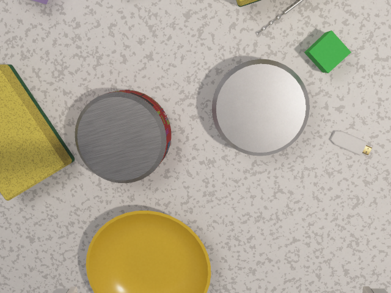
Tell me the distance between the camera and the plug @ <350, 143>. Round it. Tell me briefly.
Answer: Maybe 14 inches.
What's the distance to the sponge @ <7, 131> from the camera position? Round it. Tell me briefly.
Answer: 15 inches, roughly.
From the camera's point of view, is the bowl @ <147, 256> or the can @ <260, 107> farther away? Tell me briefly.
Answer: That would be the bowl.
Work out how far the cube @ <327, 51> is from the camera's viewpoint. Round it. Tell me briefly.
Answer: It's roughly 13 inches from the lens.
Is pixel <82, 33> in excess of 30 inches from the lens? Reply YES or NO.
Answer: NO
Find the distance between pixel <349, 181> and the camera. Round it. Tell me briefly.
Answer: Roughly 15 inches.
